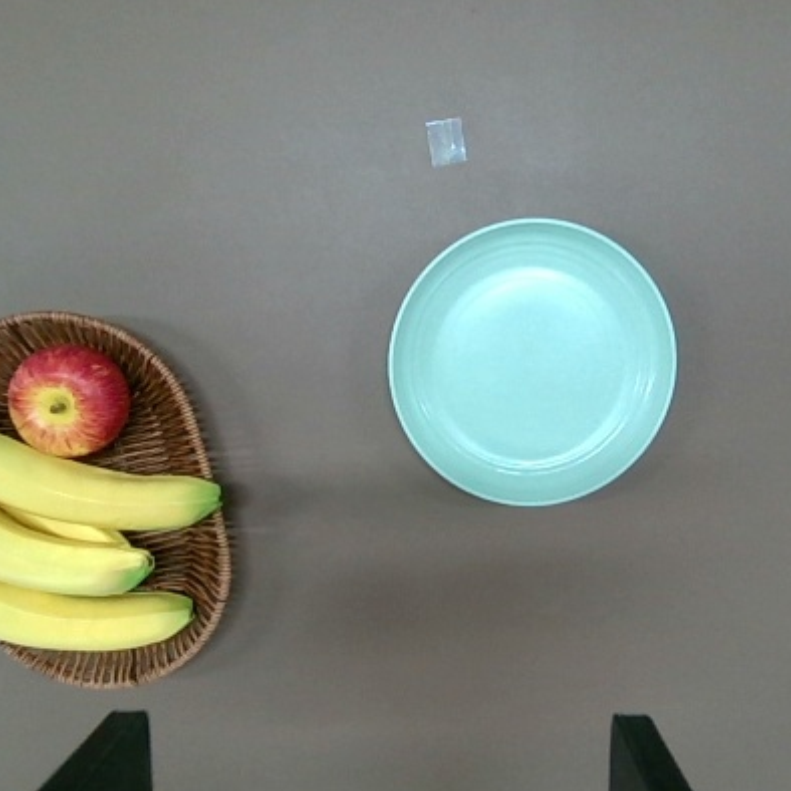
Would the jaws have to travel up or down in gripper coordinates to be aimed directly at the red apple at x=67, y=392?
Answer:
up
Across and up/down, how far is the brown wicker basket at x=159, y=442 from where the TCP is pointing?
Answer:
18.9 cm left, 2.2 cm up
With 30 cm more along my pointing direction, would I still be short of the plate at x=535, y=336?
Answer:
yep
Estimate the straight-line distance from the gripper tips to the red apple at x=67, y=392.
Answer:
41.5 cm
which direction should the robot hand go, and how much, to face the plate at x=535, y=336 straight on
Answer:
8.3 cm right, 9.9 cm up
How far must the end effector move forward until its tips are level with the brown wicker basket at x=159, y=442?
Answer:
40.6 cm
